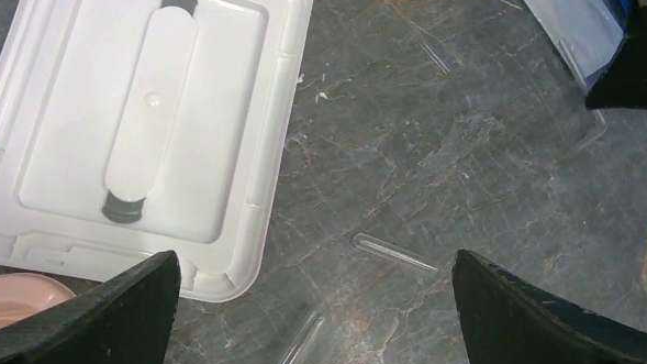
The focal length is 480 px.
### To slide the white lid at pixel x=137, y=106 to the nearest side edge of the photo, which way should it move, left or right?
left

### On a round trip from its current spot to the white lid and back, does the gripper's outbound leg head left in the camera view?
yes

